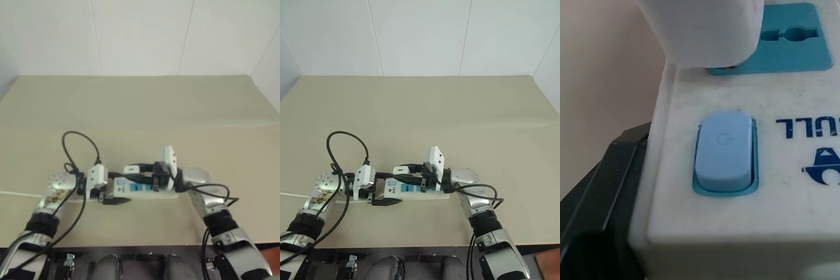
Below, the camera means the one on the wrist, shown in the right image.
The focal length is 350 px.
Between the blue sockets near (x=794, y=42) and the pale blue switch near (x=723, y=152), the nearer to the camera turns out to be the pale blue switch.
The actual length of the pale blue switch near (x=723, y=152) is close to 1.7cm.
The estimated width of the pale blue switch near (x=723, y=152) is 1.1cm.
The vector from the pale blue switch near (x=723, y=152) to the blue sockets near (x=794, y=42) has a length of 4.0cm.
